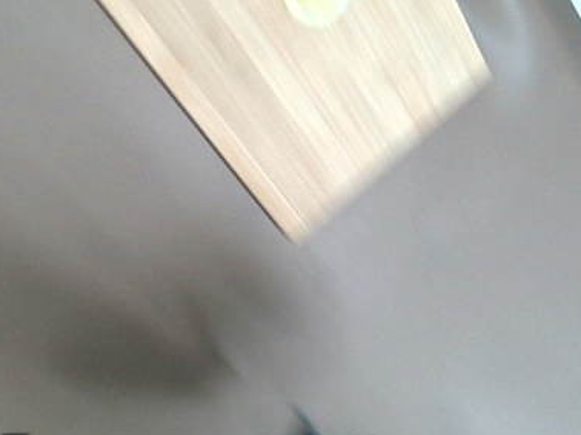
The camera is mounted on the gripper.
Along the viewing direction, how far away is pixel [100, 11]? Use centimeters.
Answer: 44.3 centimeters
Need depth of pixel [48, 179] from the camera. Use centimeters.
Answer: 46.1 centimeters
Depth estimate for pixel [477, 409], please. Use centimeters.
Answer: 73.6 centimeters
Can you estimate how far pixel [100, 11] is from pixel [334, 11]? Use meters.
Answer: 0.188 meters
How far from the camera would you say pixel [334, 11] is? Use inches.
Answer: 19.8 inches
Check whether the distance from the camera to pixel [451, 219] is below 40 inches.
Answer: yes
